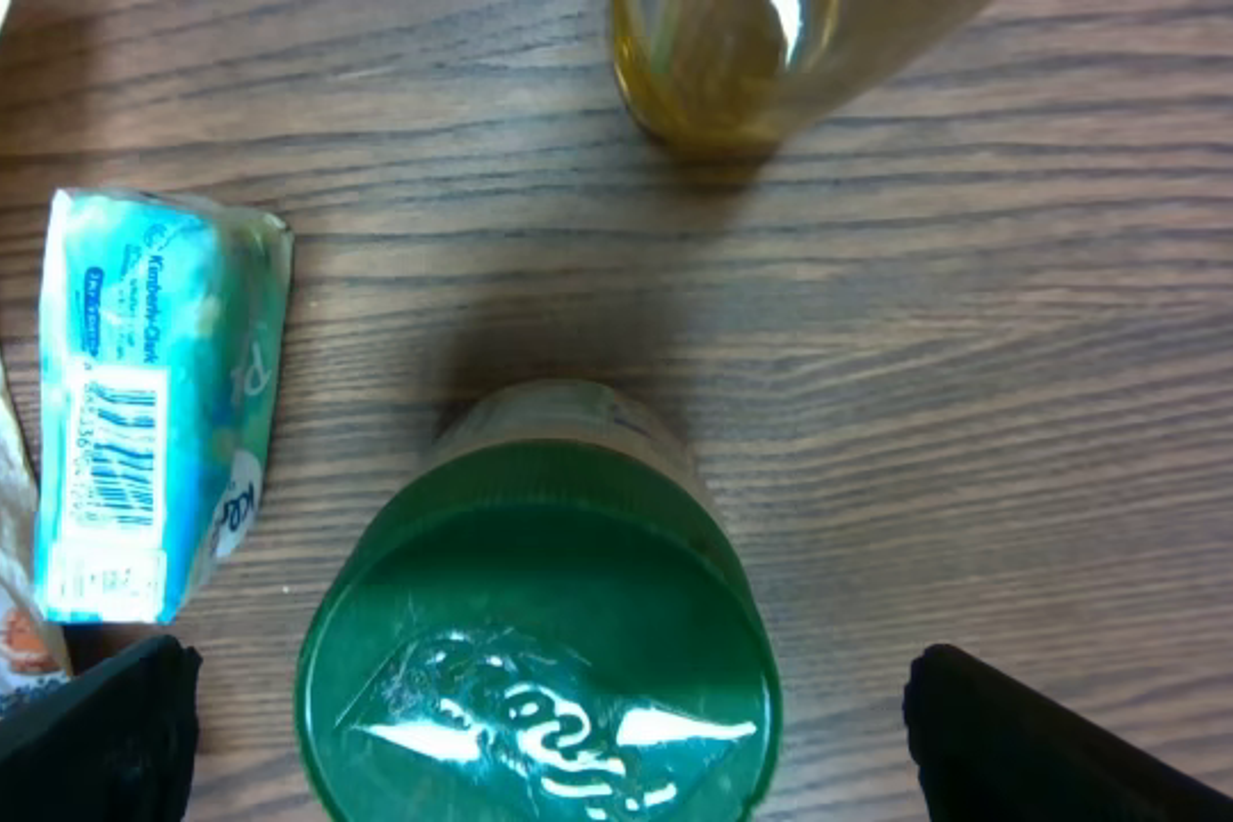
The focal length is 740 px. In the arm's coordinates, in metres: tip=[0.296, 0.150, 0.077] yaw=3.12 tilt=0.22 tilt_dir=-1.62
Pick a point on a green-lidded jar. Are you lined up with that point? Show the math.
Green-lidded jar: pixel (540, 683)
Spot straight below the gripper: (569, 674)
Error right in the picture ≈ -0.004 m
Error up in the picture ≈ -0.001 m
Picture right, in the arm's axes = (cos(yaw), sin(yaw)) = (cos(3.12), sin(3.12)) = (-1.000, 0.022)
Picture up, in the arm's axes = (-sin(yaw), cos(yaw)) = (-0.022, -1.000)
Move = error right × picture right + error up × picture up = -0.004 × (-1.000, 0.022) + (-0.001) × (-0.022, -1.000) = (0.004, 0.001) m
New position = tip + move = (0.296, 0.150) + (0.004, 0.001) = (0.300, 0.151) m
Length of the move = √(0.004² + 0.001²) = 0.004 m
Lined up (within 0.02 m)? 0.004 < 0.02, so yes
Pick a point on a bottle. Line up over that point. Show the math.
Bottle: pixel (731, 67)
Spot straight below the gripper: (569, 674)
Error right in the picture ≈ 0.022 m
Error up in the picture ≈ 0.079 m
Picture right, in the arm's axes = (cos(yaw), sin(yaw)) = (cos(3.12), sin(3.12)) = (-1.000, 0.022)
Picture up, in the arm's axes = (-sin(yaw), cos(yaw)) = (-0.022, -1.000)
Move = error right × picture right + error up × picture up = 0.022 × (-1.000, 0.022) + 0.079 × (-0.022, -1.000) = (-0.024, -0.079) m
New position = tip + move = (0.296, 0.150) + (-0.024, -0.079) = (0.272, 0.071) m
Length of the move = √((-0.024)² + (-0.079)²) = 0.083 m
Lined up already (within 0.02 m)? 0.083 ≥ 0.02, so no
